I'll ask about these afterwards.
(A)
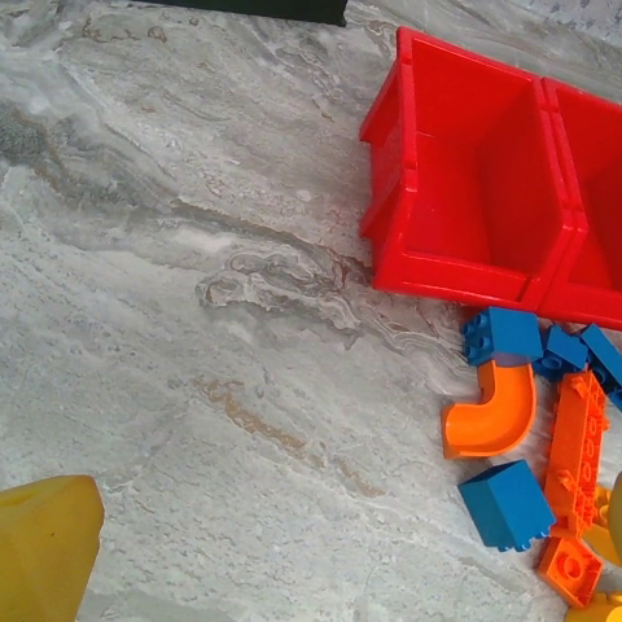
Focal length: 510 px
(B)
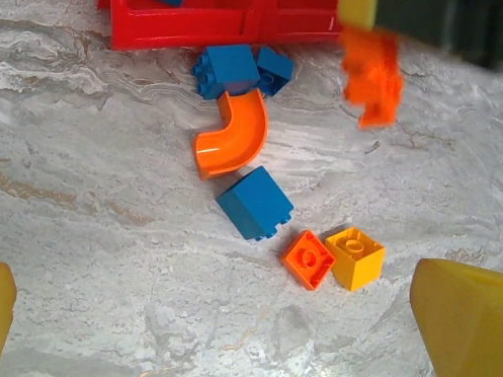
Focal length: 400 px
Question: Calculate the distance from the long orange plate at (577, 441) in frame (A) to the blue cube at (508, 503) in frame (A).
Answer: That's roughly 69mm.

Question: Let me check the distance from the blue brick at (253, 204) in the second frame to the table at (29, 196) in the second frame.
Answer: roughly 148mm

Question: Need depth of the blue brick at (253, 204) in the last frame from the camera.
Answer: Maybe 274mm.

